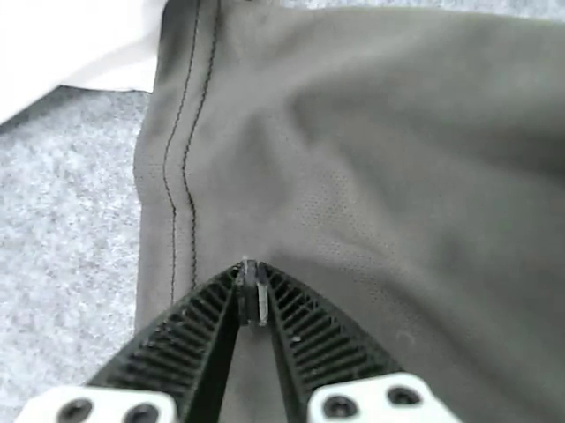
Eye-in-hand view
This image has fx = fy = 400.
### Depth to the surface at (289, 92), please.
4.9 inches from the camera.

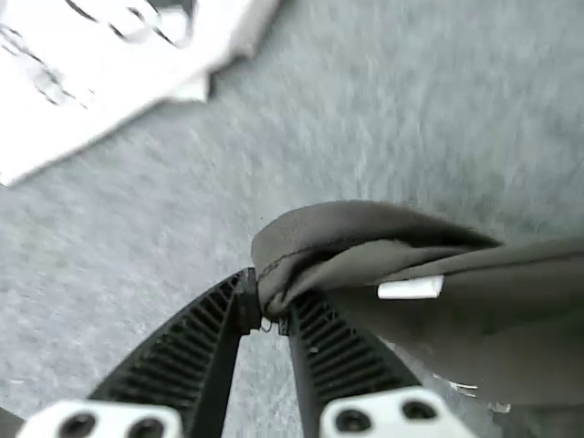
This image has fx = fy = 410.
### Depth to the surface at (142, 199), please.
9.9 inches from the camera.

